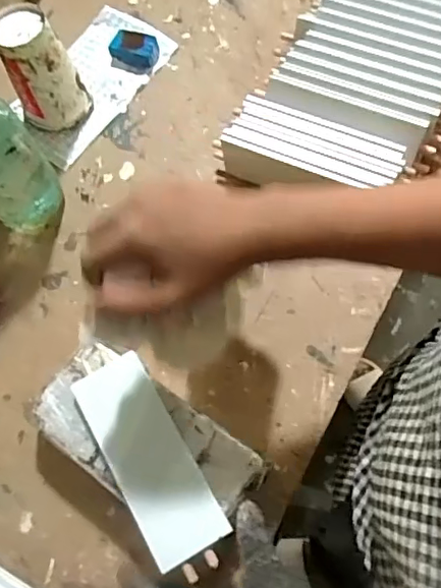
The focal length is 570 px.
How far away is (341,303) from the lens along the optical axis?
23.48 inches

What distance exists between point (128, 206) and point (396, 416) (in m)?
0.22

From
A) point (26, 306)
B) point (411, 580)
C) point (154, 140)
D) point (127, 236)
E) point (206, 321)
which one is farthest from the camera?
point (154, 140)

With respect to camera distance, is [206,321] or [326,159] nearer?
[206,321]

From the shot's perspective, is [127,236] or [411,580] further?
[127,236]

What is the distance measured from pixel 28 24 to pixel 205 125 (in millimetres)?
224

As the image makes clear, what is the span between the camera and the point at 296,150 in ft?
1.96

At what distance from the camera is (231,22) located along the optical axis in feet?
2.51

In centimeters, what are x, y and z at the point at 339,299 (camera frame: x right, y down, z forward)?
(12.4, 0.6, 59.8)

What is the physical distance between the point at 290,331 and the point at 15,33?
440 mm

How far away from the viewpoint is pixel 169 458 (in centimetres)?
48.2

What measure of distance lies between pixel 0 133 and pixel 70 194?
145 mm

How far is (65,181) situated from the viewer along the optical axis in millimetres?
693

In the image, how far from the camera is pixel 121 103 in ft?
2.40

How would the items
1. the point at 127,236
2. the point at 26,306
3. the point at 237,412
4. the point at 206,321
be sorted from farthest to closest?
1. the point at 26,306
2. the point at 237,412
3. the point at 206,321
4. the point at 127,236

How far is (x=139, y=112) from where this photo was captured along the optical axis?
72.3 cm

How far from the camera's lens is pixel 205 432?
0.49 meters

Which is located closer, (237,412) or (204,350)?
(204,350)

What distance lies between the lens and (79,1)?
0.83 metres

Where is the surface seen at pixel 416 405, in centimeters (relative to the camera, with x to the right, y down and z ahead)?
(12.1, 6.9, 35.5)

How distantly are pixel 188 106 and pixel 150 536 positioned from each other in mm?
503

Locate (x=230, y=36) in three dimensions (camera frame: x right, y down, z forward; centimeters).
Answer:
(1.3, -33.9, 75.6)

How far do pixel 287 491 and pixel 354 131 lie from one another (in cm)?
36.6
